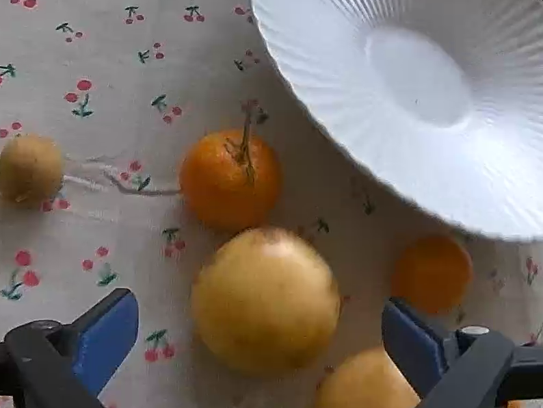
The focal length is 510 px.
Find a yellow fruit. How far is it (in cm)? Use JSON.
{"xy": [265, 298], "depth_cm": 15.6}
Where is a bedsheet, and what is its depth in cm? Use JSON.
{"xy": [78, 7], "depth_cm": 22.5}
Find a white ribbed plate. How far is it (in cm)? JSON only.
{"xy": [424, 57], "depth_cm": 27.3}
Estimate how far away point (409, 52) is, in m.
0.27
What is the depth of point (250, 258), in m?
0.16
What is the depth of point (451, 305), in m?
0.20
